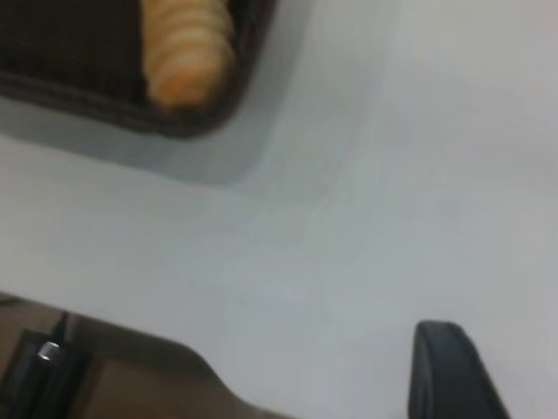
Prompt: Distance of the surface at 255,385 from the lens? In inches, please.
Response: About 17.5 in

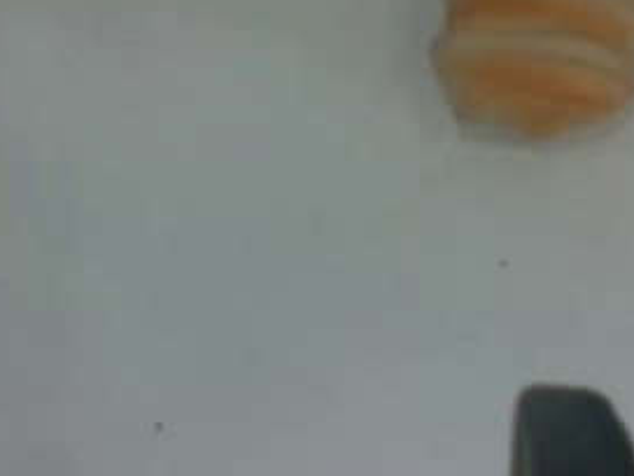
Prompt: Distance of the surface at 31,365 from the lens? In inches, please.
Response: About 16.9 in

